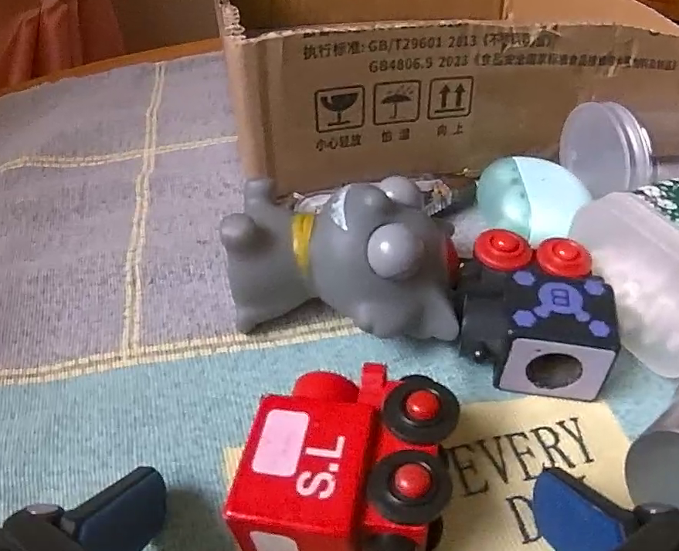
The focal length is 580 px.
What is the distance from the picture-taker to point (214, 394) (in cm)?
17.4

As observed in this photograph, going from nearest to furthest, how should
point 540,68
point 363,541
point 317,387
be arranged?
point 363,541
point 317,387
point 540,68

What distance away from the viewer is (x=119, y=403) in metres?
0.171

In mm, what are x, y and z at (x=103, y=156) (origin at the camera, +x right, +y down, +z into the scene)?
(-127, -67, 289)

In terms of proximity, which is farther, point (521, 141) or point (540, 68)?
point (521, 141)

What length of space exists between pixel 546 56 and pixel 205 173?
6.63 inches

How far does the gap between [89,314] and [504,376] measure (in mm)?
148

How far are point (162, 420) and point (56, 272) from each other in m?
0.094

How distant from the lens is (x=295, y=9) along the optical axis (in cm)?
42.1

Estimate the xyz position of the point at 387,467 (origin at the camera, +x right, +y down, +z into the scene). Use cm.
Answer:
(1.1, 4.2, 12.2)

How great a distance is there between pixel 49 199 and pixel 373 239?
182 mm

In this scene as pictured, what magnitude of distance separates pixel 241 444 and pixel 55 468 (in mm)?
58

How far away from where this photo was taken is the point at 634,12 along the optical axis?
0.304 meters

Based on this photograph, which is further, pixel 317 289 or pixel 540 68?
pixel 540 68

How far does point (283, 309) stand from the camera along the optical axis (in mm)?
188

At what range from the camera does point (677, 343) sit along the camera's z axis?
16.0 centimetres

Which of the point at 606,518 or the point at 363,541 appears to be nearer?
the point at 606,518

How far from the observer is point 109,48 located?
2.346 feet

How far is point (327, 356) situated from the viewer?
186 millimetres

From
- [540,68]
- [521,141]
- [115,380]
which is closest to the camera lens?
[115,380]

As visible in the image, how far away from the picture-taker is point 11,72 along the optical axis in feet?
1.887

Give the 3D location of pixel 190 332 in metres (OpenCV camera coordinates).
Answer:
(-0.052, 0.019, 0.194)

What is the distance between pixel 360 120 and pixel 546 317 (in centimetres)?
11.6
